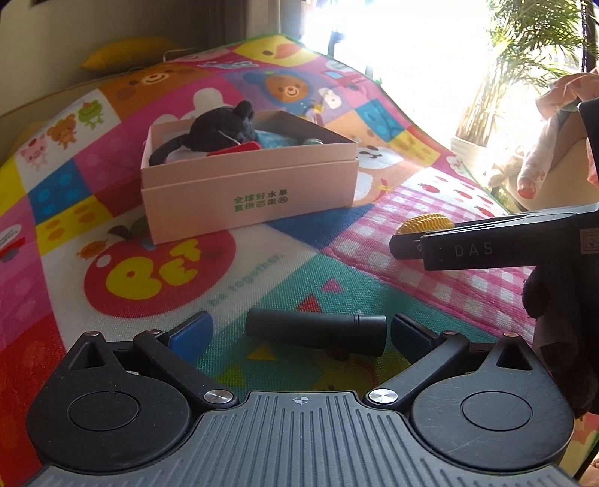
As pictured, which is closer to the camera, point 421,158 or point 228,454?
point 228,454

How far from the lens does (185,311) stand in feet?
0.533

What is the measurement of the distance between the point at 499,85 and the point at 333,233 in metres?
1.776

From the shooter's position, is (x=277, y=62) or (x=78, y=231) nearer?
(x=78, y=231)

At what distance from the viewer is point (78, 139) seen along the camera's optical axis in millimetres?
310

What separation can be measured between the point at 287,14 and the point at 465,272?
1.121 metres

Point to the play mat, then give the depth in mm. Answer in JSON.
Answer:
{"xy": [430, 299], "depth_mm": 180}

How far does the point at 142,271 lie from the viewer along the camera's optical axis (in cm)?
18.8

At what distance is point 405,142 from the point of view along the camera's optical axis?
0.537 meters

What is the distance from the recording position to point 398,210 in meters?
0.284

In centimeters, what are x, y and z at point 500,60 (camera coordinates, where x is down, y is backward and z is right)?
(-111.2, -104.8, 119.9)

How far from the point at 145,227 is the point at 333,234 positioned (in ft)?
0.579

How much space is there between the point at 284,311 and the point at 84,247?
20.6 centimetres

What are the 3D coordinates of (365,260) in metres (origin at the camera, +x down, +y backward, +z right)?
(0.011, -0.214, 0.051)

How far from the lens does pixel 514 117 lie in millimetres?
1146

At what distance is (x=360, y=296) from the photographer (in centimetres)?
18.3

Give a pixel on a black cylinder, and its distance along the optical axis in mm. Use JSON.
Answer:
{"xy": [316, 332], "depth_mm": 137}

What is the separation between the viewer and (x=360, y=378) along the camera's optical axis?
0.432 ft

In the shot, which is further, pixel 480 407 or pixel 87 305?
pixel 87 305
